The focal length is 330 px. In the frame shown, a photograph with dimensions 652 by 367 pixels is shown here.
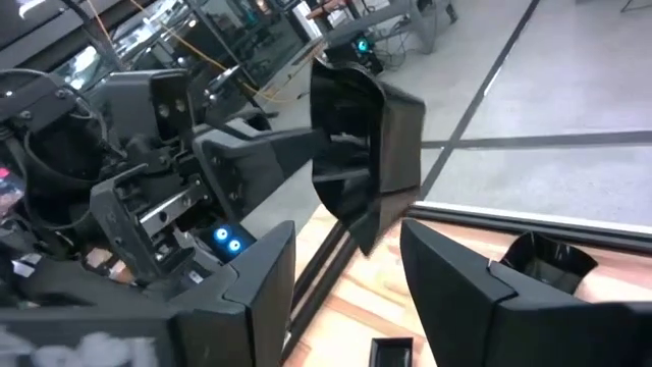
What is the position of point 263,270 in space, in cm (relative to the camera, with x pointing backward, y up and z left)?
(-7.1, -1.9, 1.3)

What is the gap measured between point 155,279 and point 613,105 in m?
2.102

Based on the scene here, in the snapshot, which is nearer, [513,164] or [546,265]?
[546,265]

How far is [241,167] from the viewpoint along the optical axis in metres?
0.209

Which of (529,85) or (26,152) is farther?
(529,85)

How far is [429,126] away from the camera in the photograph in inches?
94.51

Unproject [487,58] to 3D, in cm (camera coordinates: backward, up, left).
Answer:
(-258.8, 96.5, -129.0)

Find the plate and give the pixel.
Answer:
(363, 153)

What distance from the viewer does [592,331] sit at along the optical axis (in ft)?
0.137

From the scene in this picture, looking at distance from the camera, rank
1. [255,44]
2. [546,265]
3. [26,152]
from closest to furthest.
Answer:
1. [26,152]
2. [546,265]
3. [255,44]

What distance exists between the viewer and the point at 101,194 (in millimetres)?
150

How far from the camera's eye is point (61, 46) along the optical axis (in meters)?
3.516

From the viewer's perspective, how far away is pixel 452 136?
2.158m

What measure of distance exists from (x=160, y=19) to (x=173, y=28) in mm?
171

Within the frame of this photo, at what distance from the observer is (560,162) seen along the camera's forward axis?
153.6 cm

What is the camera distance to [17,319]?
1.30 inches

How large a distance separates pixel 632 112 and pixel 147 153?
2023 mm

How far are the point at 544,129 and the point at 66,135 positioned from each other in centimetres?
203.5
